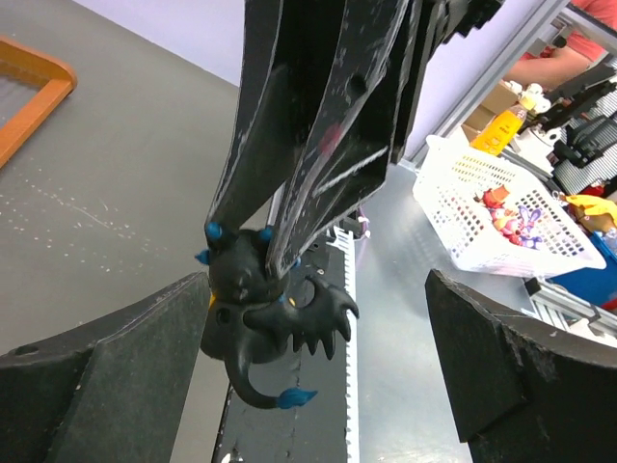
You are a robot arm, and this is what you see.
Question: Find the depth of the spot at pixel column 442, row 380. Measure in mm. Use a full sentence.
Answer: The spot at pixel column 442, row 380 has a depth from the camera of 450 millimeters.

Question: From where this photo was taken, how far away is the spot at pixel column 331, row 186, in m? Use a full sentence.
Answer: The z-distance from the camera to the spot at pixel column 331, row 186 is 0.171 meters.

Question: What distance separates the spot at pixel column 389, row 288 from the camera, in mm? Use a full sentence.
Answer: The spot at pixel column 389, row 288 lies at roughly 518 millimeters from the camera.

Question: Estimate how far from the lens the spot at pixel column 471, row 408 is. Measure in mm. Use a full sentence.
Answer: Seen from the camera, the spot at pixel column 471, row 408 lies at a depth of 105 millimeters.

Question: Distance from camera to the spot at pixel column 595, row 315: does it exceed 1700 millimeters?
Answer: no

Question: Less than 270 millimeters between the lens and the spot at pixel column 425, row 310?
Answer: no

